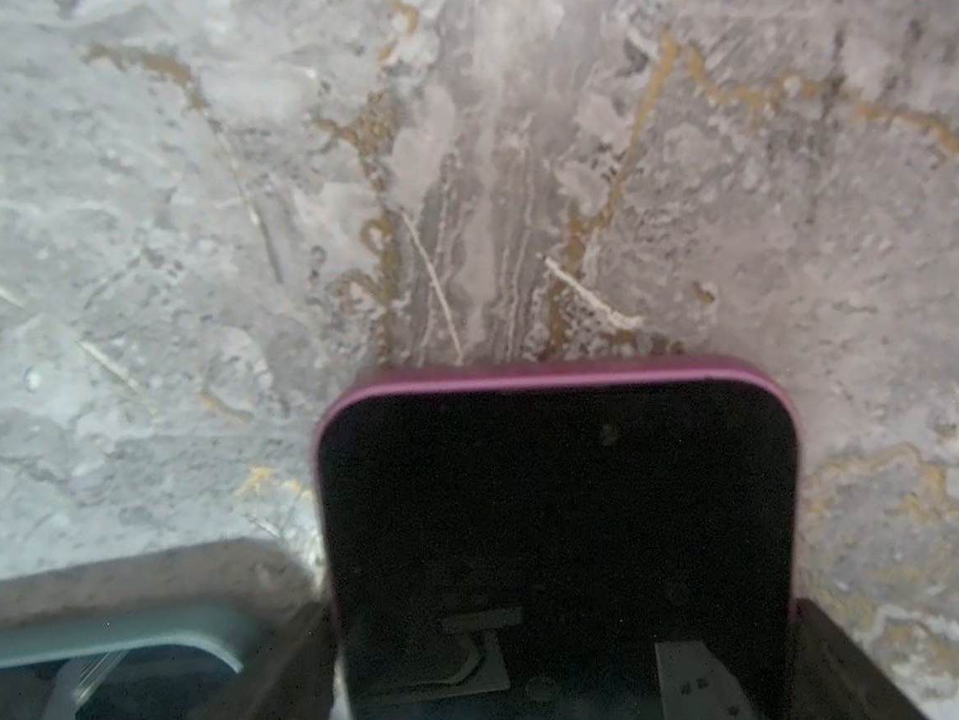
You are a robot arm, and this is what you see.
Cropping steadily from the right border, which object starts losing pixels first: the pink-rimmed phone near column 556, row 516 or the teal-rimmed phone near column 39, row 688?
Answer: the pink-rimmed phone
Reading this image like a line of Arabic text, which would you reach first, the pink-rimmed phone near column 556, row 516 or the teal-rimmed phone near column 39, row 688?
Answer: the pink-rimmed phone
If the robot must leave behind whichever item appears nearer the bottom of the photo, which of the teal-rimmed phone near column 39, row 688 or the pink-rimmed phone near column 556, row 516 does it take?
Answer: the pink-rimmed phone
